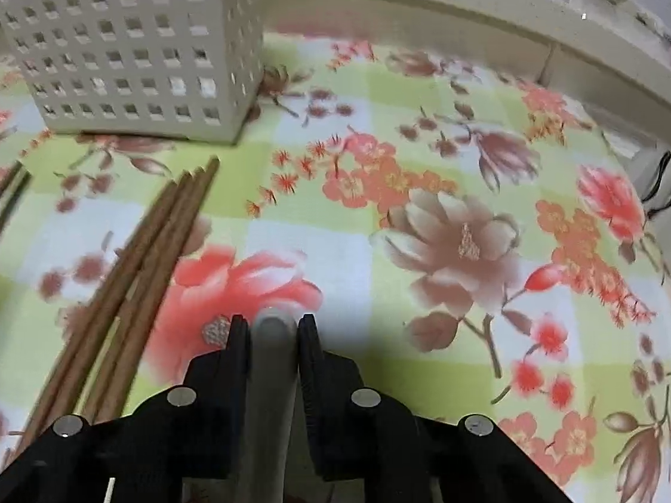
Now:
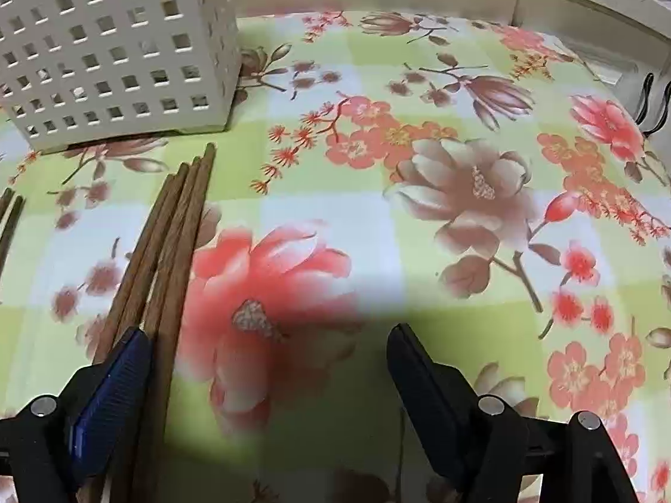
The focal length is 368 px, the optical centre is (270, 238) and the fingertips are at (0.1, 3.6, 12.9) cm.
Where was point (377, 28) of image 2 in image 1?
[402, 67]
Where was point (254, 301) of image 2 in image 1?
[224, 318]
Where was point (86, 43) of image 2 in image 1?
[112, 39]
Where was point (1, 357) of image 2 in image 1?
out of view
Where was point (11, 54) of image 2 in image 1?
[39, 34]
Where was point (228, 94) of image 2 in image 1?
[241, 110]
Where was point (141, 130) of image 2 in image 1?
[152, 131]
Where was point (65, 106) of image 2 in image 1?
[84, 93]
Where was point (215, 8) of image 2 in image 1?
[242, 25]
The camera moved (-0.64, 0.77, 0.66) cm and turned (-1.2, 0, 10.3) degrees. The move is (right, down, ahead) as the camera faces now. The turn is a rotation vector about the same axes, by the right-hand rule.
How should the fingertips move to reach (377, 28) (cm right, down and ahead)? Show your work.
Match in image 1: (402, 67)
Lens distortion: too large to triangulate
Depth by eye: about 25.7 cm
Right of the camera: about 8.8 cm
Down from the camera: about -17.2 cm
From the fingertips = (right, down, depth) - fingertips = (8.8, -17.2, 25.7) - (0.1, 3.6, 12.9) = (8.7, -20.8, 12.8) cm
Between the fingers? no
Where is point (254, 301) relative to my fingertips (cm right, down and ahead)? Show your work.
Match in image 1: (224, 318)
Lens distortion: small
Corrected for the turn = (224, 318) rotated by (1.2, 0, -10.3) degrees = (238, 317)
Shift in x = 238 - 254 = -16 px
Pixels from centre = 238 - 270 = -32 px
Depth = (focal length * move right - pixels from centre * move ahead) / shift = (368 * (-0.64) - (-32) * 0.66) / (-16) = (-235.52 - (-21.12)) / (-16) = -214.4 / (-16) = 13.4 cm
Right of the camera = (x - centre x) * depth / focal length = (254 - 270) * 13.4 / 368 = -0.6 cm
Down from the camera = (y - centre y) * depth / focal length = (301 - 238) * 13.4 / 368 = 2.3 cm
From the fingertips = (right, down, depth) - fingertips = (-0.6, 2.3, 13.4) - (0.1, 3.6, 12.9) = (-0.7, -1.3, 0.5) cm
Between the fingers? maybe
